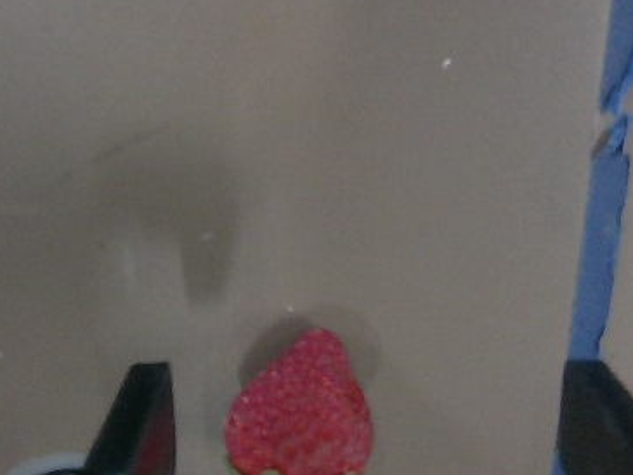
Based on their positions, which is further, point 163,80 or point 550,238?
point 550,238

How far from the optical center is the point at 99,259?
17.0 centimetres

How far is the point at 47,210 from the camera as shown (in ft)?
0.535

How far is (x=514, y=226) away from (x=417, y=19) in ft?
0.177

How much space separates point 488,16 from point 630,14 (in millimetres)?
32

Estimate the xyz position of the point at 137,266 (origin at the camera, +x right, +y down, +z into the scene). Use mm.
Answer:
(-38, 6, 172)

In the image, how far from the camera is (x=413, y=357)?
0.196m

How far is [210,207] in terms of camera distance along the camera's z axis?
17.0 cm

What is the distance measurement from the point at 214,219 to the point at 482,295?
0.219 ft

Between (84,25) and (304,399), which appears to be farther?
(304,399)

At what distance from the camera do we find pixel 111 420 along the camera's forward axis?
0.128 metres

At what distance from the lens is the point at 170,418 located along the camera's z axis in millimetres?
164

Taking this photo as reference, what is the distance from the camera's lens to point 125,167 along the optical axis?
0.534 feet

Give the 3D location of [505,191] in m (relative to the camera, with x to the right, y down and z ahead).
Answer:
(0.042, -0.010, 0.182)

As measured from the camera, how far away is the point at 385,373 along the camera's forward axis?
19.6 cm

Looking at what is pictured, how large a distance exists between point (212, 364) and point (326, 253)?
0.037 meters

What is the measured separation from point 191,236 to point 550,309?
0.089 meters

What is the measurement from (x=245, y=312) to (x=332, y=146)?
0.042m

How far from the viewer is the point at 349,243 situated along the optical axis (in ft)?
0.590

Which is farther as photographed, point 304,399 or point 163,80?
point 304,399

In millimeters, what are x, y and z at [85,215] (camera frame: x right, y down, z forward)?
(-47, -4, 165)
